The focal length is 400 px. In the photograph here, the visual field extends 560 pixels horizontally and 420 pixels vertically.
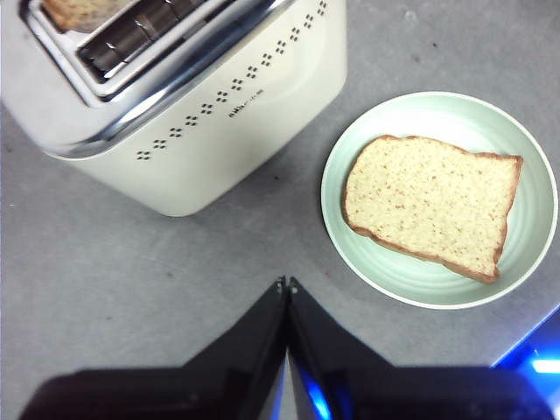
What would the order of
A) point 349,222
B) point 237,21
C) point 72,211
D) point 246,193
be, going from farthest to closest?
point 72,211 → point 246,193 → point 349,222 → point 237,21

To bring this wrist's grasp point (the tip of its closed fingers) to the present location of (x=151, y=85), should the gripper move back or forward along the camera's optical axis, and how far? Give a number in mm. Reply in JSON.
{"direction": "forward", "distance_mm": 108}

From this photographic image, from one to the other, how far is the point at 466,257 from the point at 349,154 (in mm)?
141

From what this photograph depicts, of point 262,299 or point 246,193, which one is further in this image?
point 246,193

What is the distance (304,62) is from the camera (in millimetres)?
297

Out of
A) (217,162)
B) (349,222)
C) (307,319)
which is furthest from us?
(349,222)

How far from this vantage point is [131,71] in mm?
243

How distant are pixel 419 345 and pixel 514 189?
0.528ft

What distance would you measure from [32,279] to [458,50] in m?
0.51

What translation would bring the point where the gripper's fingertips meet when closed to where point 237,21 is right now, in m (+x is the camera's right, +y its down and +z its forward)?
(-0.030, -0.141, 0.108)

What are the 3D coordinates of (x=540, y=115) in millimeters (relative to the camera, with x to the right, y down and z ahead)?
(240, -90, 377)

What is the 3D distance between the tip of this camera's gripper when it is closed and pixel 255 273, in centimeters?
26.2

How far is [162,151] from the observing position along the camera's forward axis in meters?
0.28

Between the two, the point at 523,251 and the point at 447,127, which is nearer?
the point at 523,251

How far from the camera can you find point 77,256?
43.1 cm

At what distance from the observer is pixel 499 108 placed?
38.6 cm

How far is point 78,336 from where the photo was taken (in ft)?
1.34

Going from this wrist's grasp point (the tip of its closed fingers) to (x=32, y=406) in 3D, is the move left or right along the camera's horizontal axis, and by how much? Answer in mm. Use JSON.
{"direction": "left", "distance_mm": 33}

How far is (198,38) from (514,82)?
0.31m

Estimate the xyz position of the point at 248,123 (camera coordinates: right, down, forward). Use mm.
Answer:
(-30, -69, 314)

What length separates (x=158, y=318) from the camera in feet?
1.30

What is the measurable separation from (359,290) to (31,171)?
40.0cm

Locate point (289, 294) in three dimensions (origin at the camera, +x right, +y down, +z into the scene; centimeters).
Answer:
(0.1, 2.5, 11.6)

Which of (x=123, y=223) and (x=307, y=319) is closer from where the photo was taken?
(x=307, y=319)

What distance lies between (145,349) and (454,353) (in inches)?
11.31

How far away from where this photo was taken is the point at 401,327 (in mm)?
356

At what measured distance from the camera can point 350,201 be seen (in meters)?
0.38
